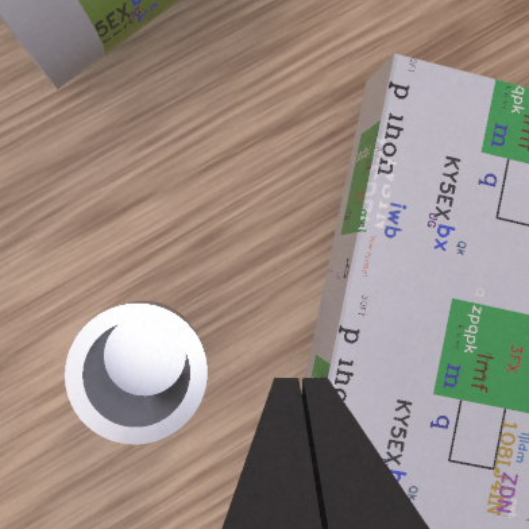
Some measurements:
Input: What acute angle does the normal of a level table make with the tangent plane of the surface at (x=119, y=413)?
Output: 1 degree.
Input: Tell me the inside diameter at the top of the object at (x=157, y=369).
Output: 1.0 inches.
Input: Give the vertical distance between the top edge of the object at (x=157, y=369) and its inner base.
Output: 1.2 inches.
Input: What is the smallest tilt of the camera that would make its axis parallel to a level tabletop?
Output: 83 degrees.
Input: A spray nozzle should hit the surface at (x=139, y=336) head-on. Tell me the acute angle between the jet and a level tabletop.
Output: 90 degrees.
